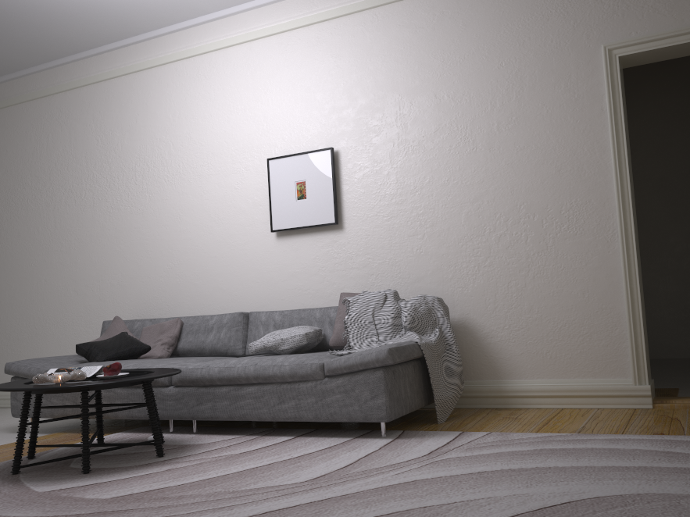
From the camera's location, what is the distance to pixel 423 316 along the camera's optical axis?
14.4ft

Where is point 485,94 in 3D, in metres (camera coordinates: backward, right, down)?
(-4.66, 0.95, -1.11)

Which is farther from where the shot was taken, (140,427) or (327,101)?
(327,101)

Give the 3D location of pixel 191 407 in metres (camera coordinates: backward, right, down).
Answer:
(-4.27, -0.94, 0.91)

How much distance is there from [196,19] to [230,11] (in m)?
0.34

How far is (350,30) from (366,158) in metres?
0.99

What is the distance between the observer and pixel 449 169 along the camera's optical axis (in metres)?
4.76

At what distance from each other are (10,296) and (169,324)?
240 cm

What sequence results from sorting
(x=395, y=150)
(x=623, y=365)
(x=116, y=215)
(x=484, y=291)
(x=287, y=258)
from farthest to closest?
(x=116, y=215)
(x=287, y=258)
(x=395, y=150)
(x=484, y=291)
(x=623, y=365)

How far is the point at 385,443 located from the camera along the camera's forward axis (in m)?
3.56

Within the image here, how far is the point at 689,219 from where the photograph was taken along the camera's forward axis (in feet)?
23.2

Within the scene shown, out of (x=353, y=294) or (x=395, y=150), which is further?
(x=395, y=150)

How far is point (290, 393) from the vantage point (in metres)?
3.94

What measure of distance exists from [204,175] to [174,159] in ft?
1.15

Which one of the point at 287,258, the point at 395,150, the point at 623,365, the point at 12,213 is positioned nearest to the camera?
the point at 623,365

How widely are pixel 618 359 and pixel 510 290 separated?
2.60 ft

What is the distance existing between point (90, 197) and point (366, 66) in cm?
289

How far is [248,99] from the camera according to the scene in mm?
5574

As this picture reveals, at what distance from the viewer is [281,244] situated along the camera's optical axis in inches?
212

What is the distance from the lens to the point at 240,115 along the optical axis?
5602mm

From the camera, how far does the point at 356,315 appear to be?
445cm

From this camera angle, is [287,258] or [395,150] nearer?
[395,150]

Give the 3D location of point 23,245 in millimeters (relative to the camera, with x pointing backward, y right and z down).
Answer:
(-6730, -3071, -123)
